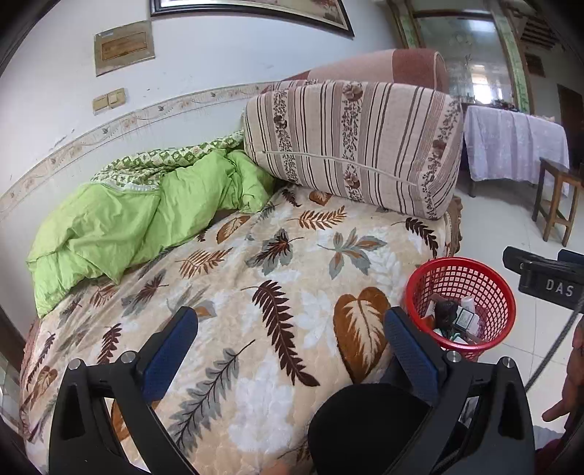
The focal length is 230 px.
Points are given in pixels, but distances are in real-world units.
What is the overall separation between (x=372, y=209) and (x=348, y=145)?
19.2cm

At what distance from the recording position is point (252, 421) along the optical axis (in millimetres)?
206

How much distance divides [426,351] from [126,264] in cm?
76.1

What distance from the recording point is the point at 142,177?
66.6cm

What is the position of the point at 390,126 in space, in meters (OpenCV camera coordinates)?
(0.235, -0.275, 0.441)

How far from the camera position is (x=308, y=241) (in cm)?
53.9

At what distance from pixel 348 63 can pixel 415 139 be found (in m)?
0.560

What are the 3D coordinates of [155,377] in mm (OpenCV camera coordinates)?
(-51, 50, 62)

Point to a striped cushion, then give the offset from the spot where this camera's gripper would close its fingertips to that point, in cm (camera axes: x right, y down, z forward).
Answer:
(350, 146), offset (16.2, -29.8, 42.7)

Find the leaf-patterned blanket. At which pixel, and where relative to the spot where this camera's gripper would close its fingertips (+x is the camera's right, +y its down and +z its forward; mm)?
(256,256), offset (-83, -4, 397)

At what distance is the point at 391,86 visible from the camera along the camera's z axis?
0.400 m

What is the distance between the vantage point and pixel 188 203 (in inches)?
28.44

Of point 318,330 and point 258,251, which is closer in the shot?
point 318,330

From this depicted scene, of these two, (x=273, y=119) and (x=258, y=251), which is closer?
(x=258, y=251)

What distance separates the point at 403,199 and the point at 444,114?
0.238m

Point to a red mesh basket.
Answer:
(475, 281)

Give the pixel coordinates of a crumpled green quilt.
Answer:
(127,219)

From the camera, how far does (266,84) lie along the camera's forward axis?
1154 millimetres

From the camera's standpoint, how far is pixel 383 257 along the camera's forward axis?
41.9cm

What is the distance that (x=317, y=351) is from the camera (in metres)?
0.282

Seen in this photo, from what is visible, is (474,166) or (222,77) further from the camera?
(474,166)
